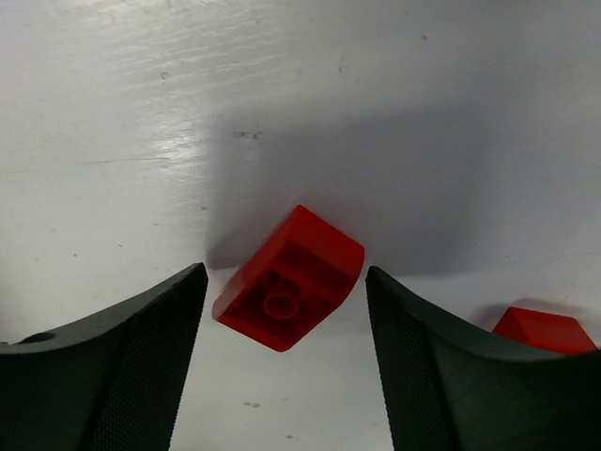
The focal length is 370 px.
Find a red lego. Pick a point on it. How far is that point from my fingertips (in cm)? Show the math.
Where the fingertips would meet: at (284, 271), depth ≈ 14.9 cm
Red lego: at (303, 272), depth ≈ 12.7 cm
Ahead = object depth - fingertip depth = 12.7 - 14.9 = -2.2 cm
Right of the fingertips ≈ 0.7 cm
Down from the fingertips ≈ -0.2 cm
Distance = √(ahead² + right² + down²) = √((-2.2)² + 0.7² + (-0.2)²) = 2.3 cm
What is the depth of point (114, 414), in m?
0.078
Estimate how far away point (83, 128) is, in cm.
12.3
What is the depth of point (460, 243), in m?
0.141
